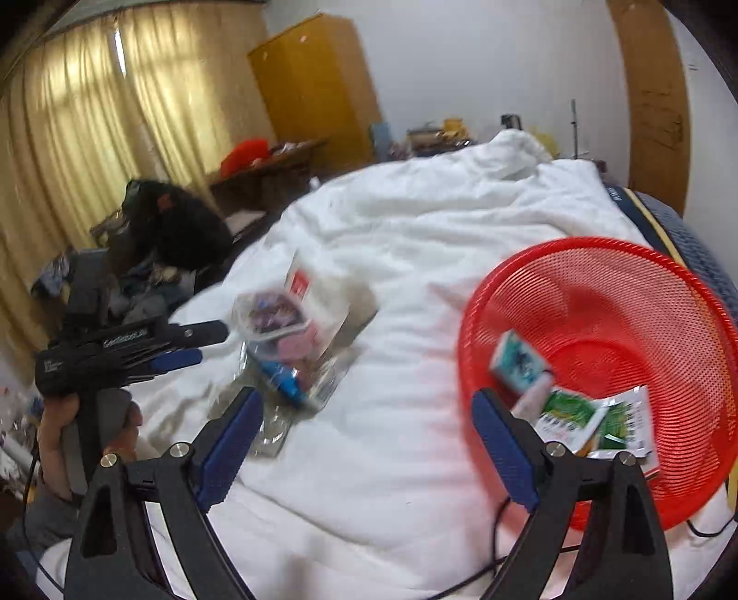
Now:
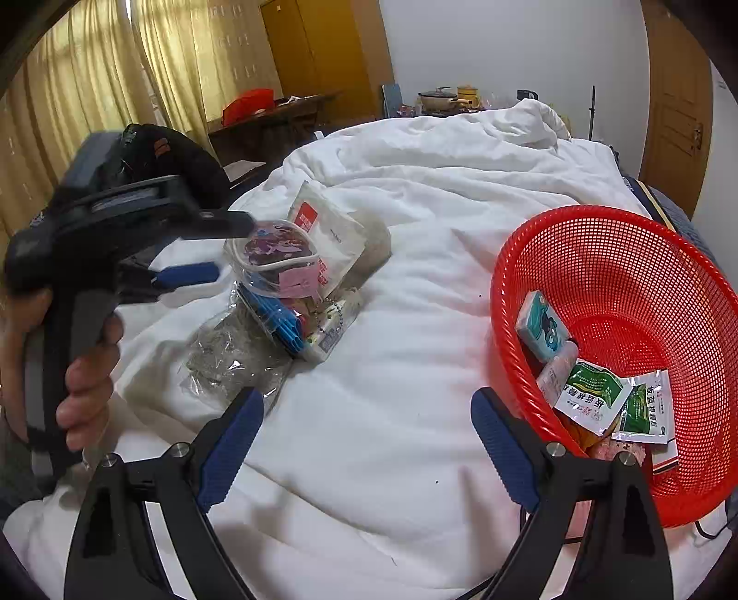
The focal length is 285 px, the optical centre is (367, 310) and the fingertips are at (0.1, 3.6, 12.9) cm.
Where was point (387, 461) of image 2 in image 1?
[371, 487]
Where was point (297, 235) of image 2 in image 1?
[291, 304]
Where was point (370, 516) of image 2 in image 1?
[356, 530]
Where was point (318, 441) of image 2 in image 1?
[316, 474]
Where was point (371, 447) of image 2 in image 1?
[358, 476]
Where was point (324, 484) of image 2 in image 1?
[319, 506]
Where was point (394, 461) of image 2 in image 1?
[377, 487]
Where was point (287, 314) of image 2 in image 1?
[287, 372]
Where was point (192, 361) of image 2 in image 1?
[210, 412]
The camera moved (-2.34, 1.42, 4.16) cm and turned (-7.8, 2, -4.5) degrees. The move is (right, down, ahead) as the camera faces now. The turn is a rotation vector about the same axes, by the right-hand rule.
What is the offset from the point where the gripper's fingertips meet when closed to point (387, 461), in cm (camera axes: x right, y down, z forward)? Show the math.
Same point in image 1: (371, 487)
Lens distortion: too large to triangulate
Estimated depth ~ 14.0 cm
Right of the camera ~ 1.1 cm
Down from the camera ~ 8.3 cm
From the fingertips = (right, down, depth) - fingertips = (1.1, 8.3, 14.0) - (0.1, 3.6, 12.9) = (1.0, 4.7, 1.1) cm
Would closing now pinch that exact spot? no
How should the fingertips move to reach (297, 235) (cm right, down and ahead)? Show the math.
Same point in image 1: (291, 304)
Lens distortion: too large to triangulate
Estimated depth ~ 22.7 cm
Right of the camera ~ -5.9 cm
Down from the camera ~ -6.3 cm
From the fingertips = (right, down, depth) - fingertips = (-5.9, -6.3, 22.7) - (0.1, 3.6, 12.9) = (-6.0, -9.9, 9.8) cm
Would closing now pinch that exact spot? no
